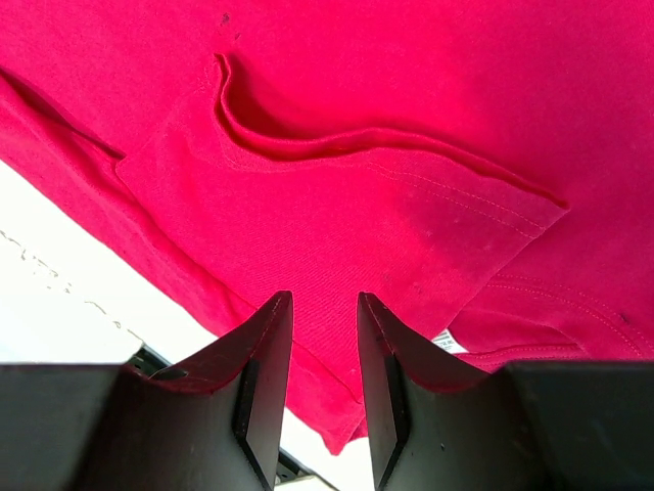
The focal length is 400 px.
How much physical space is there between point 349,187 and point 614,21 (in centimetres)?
11.6

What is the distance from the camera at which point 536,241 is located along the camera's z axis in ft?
0.60

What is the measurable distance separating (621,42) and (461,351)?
16.8 cm

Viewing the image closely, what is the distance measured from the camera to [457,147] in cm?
16.9

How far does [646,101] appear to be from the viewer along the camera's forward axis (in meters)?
0.14

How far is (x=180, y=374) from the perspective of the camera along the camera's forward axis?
7.3 cm

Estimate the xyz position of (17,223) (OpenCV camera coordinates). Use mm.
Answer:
(-226, -15, 295)

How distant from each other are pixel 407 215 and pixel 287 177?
0.06 m

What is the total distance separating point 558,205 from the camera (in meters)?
0.17

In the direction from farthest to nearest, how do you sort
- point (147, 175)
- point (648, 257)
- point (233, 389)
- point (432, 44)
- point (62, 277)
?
point (62, 277) → point (147, 175) → point (648, 257) → point (432, 44) → point (233, 389)

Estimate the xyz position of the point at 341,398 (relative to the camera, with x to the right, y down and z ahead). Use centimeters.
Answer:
(1.3, 10.8, 28.0)

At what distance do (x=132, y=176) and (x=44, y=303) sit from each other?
20.5 centimetres

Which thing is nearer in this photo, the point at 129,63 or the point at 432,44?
the point at 432,44

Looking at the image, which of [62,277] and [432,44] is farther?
[62,277]

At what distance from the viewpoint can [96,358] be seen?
1.234ft

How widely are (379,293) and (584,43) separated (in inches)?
5.74

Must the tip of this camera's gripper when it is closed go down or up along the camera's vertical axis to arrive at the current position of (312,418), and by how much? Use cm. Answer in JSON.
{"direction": "down", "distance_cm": 11.0}

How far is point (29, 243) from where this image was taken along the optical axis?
0.31m

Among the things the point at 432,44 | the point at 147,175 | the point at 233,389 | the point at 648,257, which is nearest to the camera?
the point at 233,389

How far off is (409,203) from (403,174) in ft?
0.05

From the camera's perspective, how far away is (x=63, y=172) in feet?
0.78

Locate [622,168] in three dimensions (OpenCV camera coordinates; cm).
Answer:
(11.8, -3.0, 15.6)

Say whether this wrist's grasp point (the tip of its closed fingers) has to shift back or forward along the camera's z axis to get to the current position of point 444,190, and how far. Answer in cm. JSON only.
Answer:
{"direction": "forward", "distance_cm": 3.2}

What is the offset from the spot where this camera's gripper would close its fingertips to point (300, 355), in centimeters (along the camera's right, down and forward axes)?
(-1.5, 5.6, 12.7)

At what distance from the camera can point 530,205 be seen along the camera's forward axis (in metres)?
0.17

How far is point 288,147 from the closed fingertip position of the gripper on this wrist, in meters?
0.07

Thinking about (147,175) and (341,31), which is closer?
(341,31)
